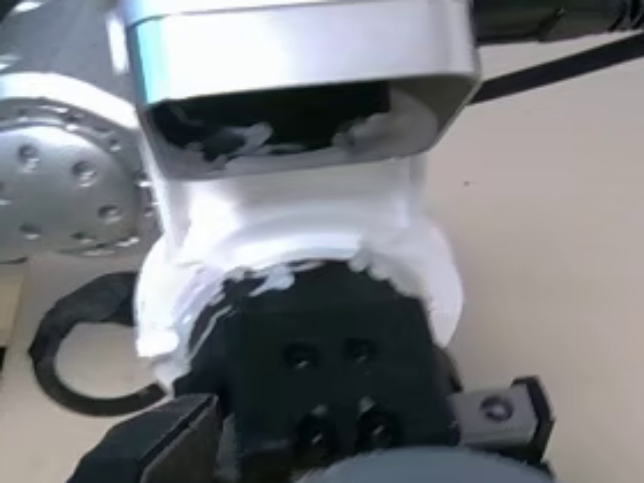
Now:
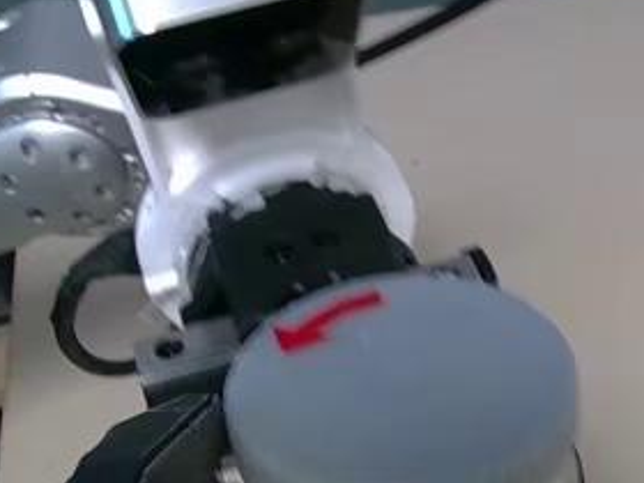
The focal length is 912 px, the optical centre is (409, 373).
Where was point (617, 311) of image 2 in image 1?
out of view
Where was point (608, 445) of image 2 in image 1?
out of view
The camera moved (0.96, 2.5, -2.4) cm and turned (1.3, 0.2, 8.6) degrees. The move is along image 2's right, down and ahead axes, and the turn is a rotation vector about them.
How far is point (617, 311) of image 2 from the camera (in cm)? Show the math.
In image 1: out of view, so can't triangulate
Estimated depth: about 45.3 cm
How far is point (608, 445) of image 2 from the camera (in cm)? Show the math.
In image 1: out of view, so can't triangulate
Estimated depth: about 39.1 cm
